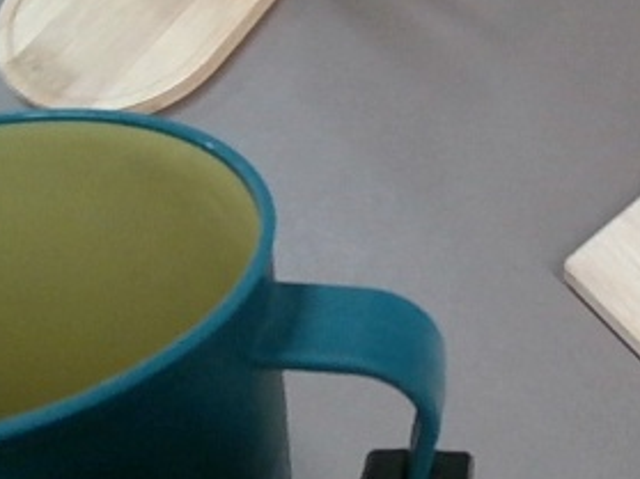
How far away from the viewer does the point at (464, 163) sit, in centimetres? No need to be exact. Tell me briefly.
I'd estimate 42 centimetres.
How far is the point at (342, 101) located from the point at (464, 163), in centimetres? No need to be exact. Tell me briefly.
Estimated: 7 centimetres.
Work out which of the point at (164, 17) and the point at (466, 360) is closer to the camera. Tell me briefly.
Going with the point at (466, 360).
